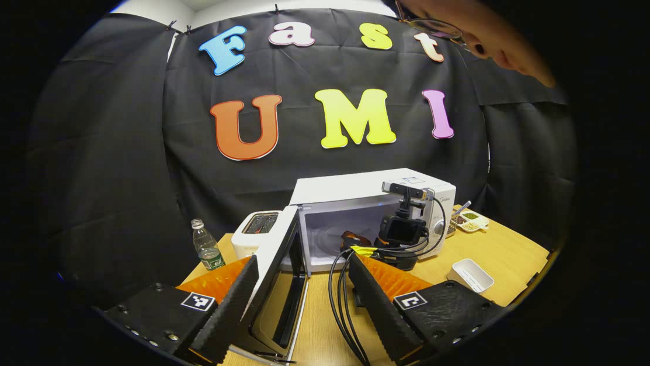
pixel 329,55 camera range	667 millimetres.
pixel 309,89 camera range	692 millimetres.
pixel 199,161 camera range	622 millimetres.
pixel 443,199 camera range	373 millimetres.
